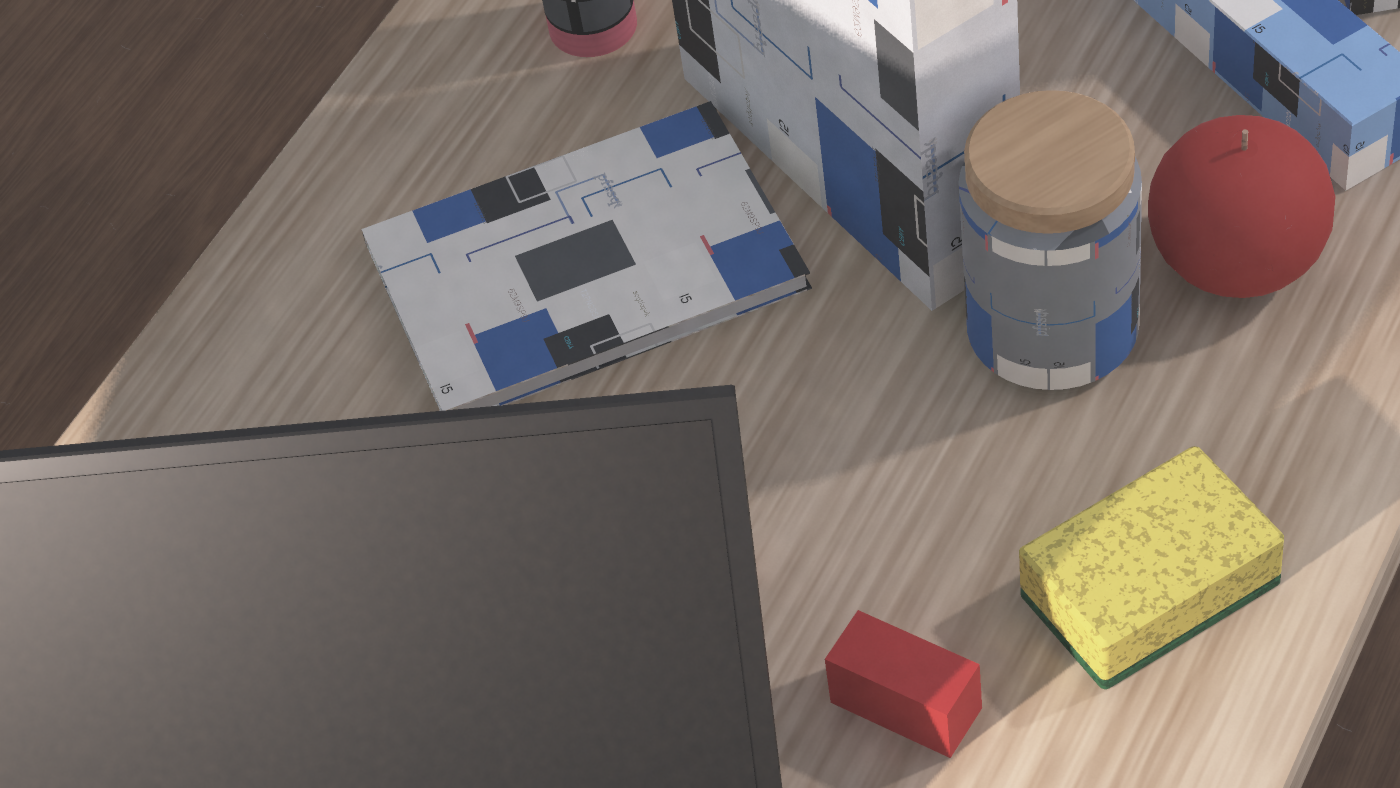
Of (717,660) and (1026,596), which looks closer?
(717,660)

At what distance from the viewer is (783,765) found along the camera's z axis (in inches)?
44.48

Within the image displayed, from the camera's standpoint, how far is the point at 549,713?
1045 millimetres

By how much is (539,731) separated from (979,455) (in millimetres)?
259

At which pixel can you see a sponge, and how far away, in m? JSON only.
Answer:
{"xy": [1150, 566], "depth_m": 1.129}

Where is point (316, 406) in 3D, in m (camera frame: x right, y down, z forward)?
(-0.168, 0.005, 1.268)

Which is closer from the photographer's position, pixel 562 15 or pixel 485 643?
pixel 485 643

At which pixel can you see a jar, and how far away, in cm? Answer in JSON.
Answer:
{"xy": [1051, 239], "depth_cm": 115.1}

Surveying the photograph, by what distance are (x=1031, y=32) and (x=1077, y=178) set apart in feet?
0.758

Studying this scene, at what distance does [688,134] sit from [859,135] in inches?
4.97

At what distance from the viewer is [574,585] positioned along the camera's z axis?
1020 millimetres

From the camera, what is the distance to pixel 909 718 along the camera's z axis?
3.667 ft

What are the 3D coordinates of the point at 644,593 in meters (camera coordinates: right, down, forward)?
(-0.020, 0.071, 1.021)

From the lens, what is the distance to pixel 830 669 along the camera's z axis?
3.688ft

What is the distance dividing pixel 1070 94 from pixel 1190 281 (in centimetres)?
10.9

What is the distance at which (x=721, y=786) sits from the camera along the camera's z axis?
1058 millimetres

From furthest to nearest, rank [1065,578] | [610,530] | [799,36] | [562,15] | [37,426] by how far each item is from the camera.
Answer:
[37,426] > [562,15] > [799,36] > [1065,578] > [610,530]

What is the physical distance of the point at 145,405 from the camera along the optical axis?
1.279 meters

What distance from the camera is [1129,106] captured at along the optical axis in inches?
52.19
